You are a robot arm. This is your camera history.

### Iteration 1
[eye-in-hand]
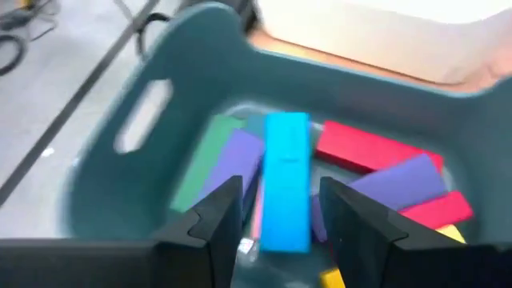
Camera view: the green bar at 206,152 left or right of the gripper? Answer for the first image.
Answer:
Left.

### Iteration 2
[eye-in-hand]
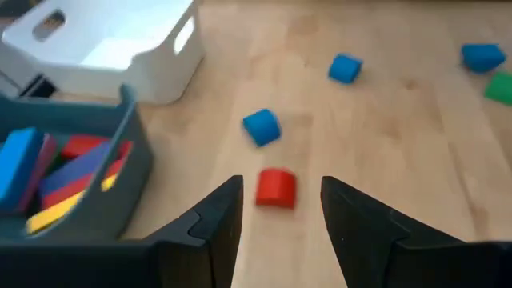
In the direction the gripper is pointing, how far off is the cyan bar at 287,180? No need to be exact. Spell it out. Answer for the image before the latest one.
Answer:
Two centimetres.

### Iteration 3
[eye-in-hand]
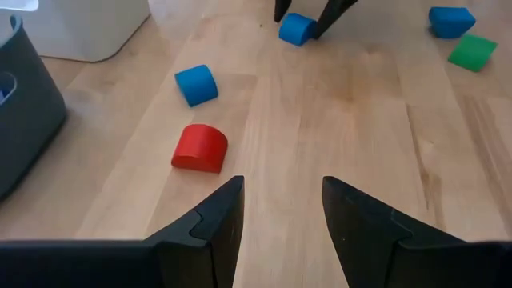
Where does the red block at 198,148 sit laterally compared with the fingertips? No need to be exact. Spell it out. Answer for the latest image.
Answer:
Five centimetres left.
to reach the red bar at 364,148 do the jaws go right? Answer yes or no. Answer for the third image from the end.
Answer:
Yes.
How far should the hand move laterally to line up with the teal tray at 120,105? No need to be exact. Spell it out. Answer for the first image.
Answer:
Eight centimetres left.
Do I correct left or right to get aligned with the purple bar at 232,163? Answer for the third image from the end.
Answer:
Left.
